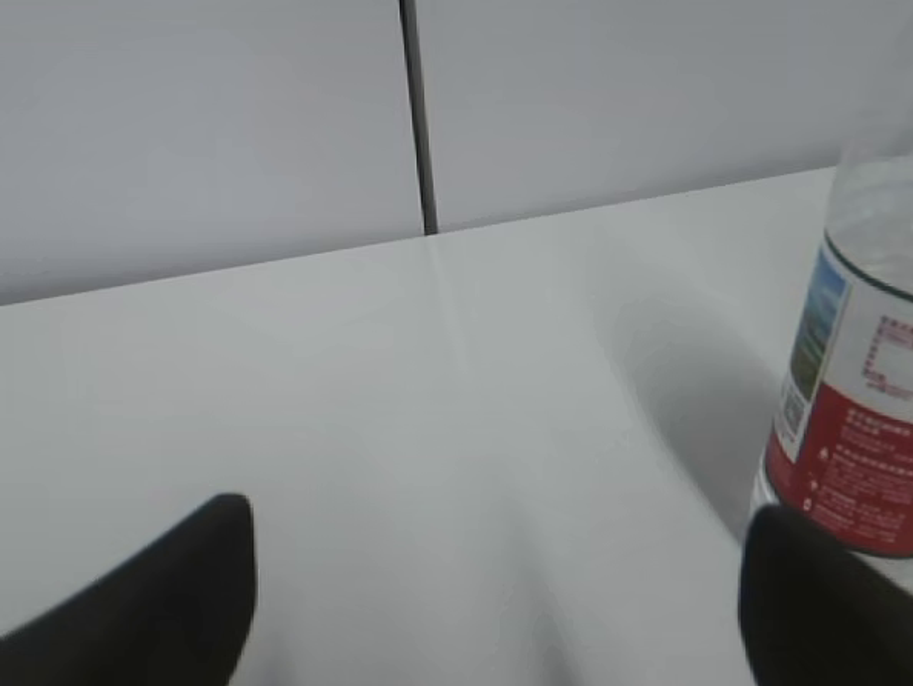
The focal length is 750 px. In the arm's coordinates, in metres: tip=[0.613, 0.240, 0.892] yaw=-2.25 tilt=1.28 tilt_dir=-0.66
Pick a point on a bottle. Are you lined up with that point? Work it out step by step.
Bottle: pixel (901, 454)
Spot straight below the gripper: below the picture
Offset right in the picture: about 0.101 m
Offset up in the picture: about 0.064 m
Picture right, in the arm's axes = (cos(yaw), sin(yaw)) = (cos(-2.25), sin(-2.25)) = (-0.628, -0.778)
Picture up, in the arm's axes = (-sin(yaw), cos(yaw)) = (0.778, -0.628)
Move = offset right * picture right + offset up * picture up = 0.101 * (-0.628, -0.778) + 0.064 * (0.778, -0.628) = (-0.014, -0.119) m
Target = tip + move = (0.613, 0.240) + (-0.014, -0.119) = (0.599, 0.121) m
Distance to move = sqrt((-0.014)^2 + (-0.119)^2) = 0.120 m
Lined up (within 0.02 m)? 0.120 >= 0.02, so no
